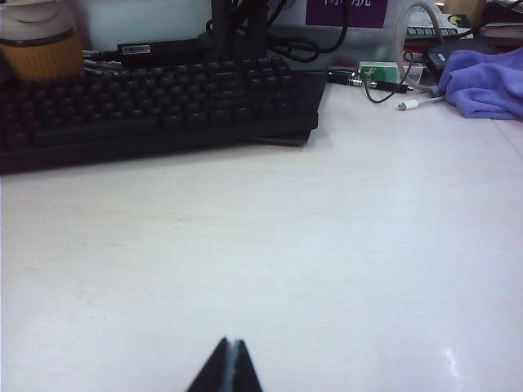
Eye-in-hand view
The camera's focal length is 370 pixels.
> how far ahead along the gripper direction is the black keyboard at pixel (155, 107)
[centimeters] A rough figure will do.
32 centimeters.
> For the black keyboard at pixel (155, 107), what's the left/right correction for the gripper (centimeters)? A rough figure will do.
11 centimeters left.
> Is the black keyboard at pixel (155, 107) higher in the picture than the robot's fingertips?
Yes.
